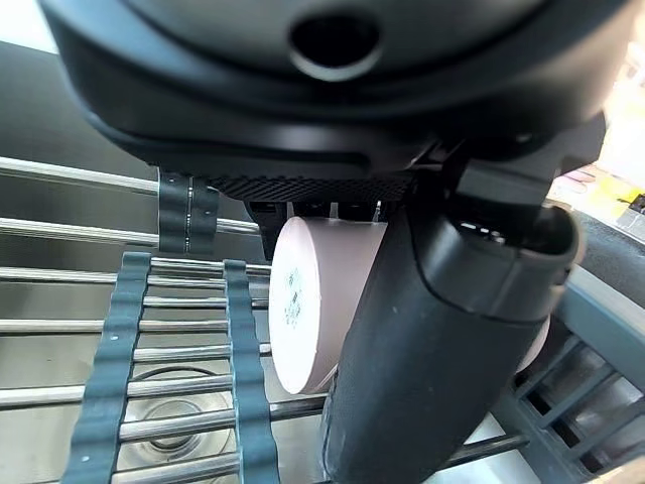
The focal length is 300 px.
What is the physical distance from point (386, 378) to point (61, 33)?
0.076 metres

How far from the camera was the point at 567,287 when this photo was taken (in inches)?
5.97

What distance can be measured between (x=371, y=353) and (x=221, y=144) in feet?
0.169

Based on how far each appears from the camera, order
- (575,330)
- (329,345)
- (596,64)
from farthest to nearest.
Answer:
1. (575,330)
2. (329,345)
3. (596,64)

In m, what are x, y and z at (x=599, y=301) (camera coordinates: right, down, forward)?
(0.123, 0.023, 0.142)

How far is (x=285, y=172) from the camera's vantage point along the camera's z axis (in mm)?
61

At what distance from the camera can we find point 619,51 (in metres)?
0.039

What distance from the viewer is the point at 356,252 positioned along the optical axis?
0.096m

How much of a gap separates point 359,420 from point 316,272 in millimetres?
41

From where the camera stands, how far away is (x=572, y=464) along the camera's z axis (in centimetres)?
14.6

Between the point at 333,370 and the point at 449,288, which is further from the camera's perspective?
the point at 333,370

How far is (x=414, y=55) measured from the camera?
4.0cm

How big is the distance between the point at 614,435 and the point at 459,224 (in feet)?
0.517

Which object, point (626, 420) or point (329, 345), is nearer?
point (329, 345)

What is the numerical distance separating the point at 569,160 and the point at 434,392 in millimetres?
51

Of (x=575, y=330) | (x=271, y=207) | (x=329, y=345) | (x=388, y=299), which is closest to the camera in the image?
(x=388, y=299)

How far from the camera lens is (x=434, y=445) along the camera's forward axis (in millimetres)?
70

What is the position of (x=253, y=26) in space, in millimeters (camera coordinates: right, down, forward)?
(-10, -27, 37)

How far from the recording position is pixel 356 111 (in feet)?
0.149

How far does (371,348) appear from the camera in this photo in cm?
6.8

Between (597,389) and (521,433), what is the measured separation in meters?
0.045

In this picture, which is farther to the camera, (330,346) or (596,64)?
(330,346)

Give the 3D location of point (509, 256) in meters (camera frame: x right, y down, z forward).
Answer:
(0.028, 0.001, 0.049)
